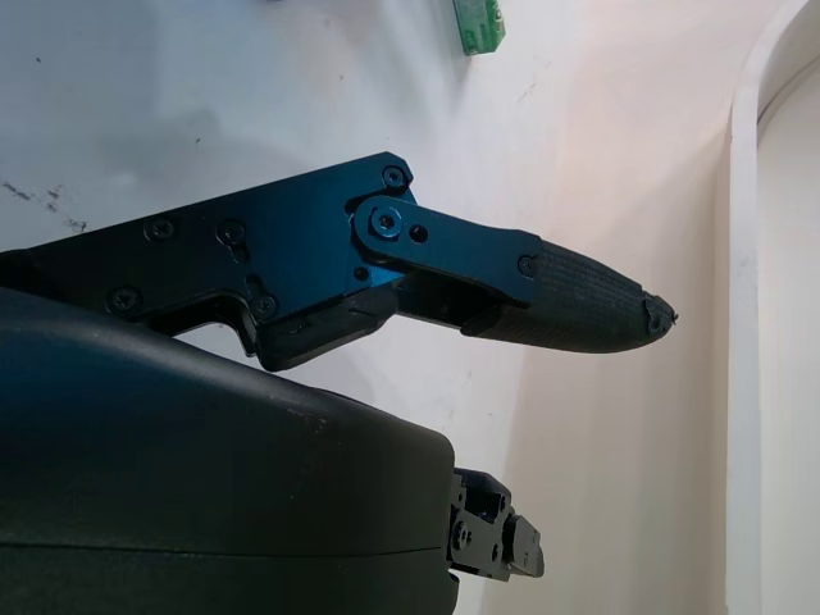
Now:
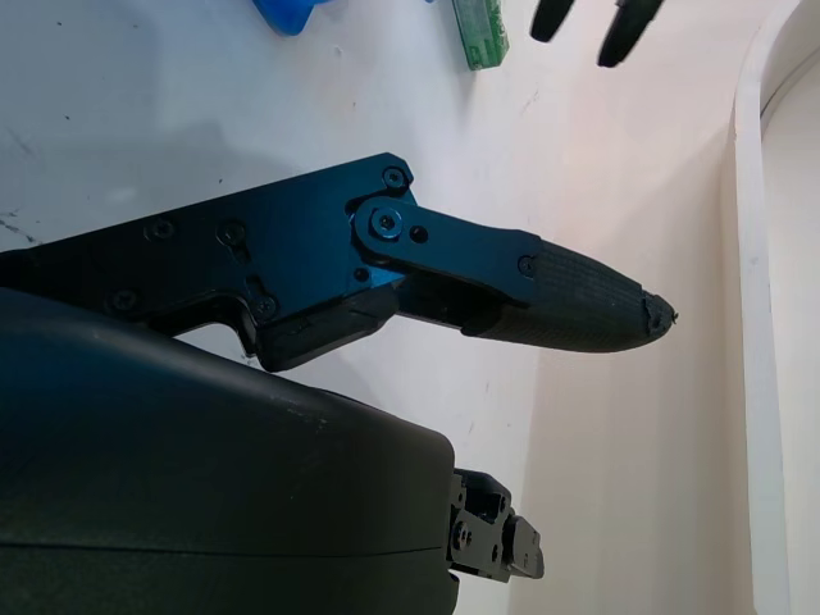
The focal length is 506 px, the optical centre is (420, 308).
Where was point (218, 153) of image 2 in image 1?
[191, 119]
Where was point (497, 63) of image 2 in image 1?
[493, 49]
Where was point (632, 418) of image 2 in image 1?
[616, 416]
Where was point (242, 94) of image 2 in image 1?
[220, 60]
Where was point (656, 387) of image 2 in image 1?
[642, 386]
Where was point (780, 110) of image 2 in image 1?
[779, 115]
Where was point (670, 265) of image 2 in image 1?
[662, 266]
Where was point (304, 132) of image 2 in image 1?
[285, 106]
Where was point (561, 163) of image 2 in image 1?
[558, 158]
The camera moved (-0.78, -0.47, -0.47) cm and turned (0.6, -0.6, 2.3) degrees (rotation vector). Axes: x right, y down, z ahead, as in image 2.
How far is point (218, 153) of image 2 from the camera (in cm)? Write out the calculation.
Match in image 1: (191, 119)
Lens distortion: small
With the camera's turn undone = (191, 119) rotated by (-0.6, 0.6, -2.3) degrees = (191, 135)
Disparity in x = 191 - 218 = -27 px
Pixels from centre = 191 - 420 = -229 px
Depth = (focal length × move right - pixels from centre × move ahead) / disparity = (506 × (-0.78) - (-229) × (-0.47)) / (-27) = (-394.68 - 107.63) / (-27) = -502.31 / (-27) = 18.6 cm
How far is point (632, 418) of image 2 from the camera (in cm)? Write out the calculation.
Match in image 1: (616, 416)
Lens distortion: small
With the camera's turn undone = (616, 416) rotated by (-0.6, 0.6, -2.3) degrees = (627, 414)
Disparity in x = 627 - 632 = -5 px, too small to triangulate
Depth ≈ 56.8 cm
